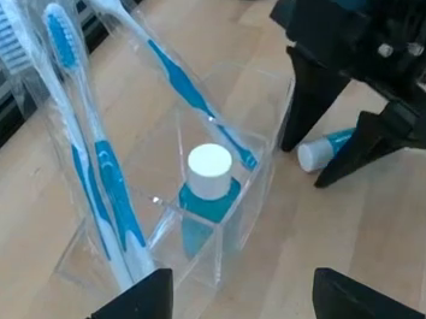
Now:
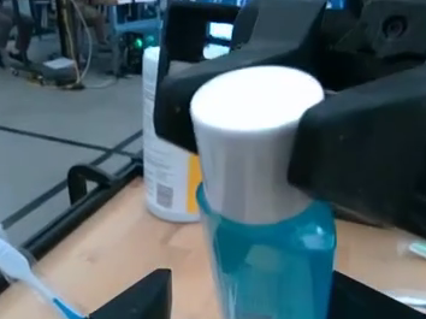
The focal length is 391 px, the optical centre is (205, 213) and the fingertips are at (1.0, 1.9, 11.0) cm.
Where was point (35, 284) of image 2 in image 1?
[128, 21]
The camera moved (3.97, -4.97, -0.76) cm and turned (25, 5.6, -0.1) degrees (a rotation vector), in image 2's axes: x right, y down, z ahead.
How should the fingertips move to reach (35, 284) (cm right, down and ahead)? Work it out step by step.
Same point in image 1: (128, 21)
Lens distortion: small
With the camera's turn undone = (128, 21) rotated by (-25, -5.6, 0.1) degrees = (97, 203)
Disparity in y = 203 - 284 = -81 px
Pixels from centre = 203 - 213 = -10 px
Depth = (focal length * move down - pixels from centre * move ahead) / disparity = (391 * (-4.97) - (-10) * (-0.76)) / (-81) = (-1943.27 - 7.6) / (-81) = -1950.87 / (-81) = 24.1 cm
Right of the camera = (x - centre x) * depth / focal length = (35 - 205) * 24.1 / 391 = -10.5 cm
Down from the camera = (y - centre y) * depth / focal length = (284 - 213) * 24.1 / 391 = 4.4 cm
Offset = (right, down, depth) - fingertips = (-10.5, 4.4, 24.1) - (1.0, 1.9, 11.0) = (-11.5, 2.5, 13.1) cm
Between the fingers? no
